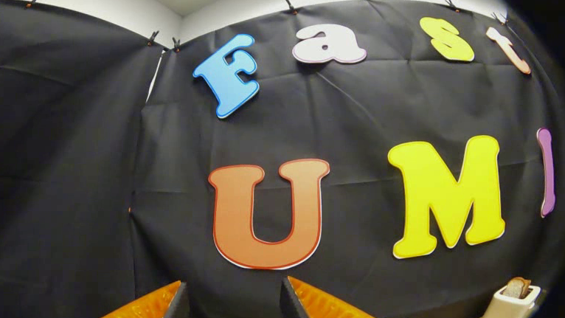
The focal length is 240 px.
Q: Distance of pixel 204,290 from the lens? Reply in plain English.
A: I'd say 17.9 inches.
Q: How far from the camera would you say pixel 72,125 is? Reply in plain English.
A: I'd say 18.4 inches.
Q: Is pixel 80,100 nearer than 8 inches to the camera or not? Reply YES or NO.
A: NO
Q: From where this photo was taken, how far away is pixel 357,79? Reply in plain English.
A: Somewhere near 22.3 inches.
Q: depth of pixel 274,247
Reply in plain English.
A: Roughly 18.9 inches.
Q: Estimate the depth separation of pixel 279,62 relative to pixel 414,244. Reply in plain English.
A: Pixel 279,62 is 9.8 inches farther back.
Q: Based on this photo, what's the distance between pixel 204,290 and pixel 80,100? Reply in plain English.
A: Straight line: 28.6 inches.
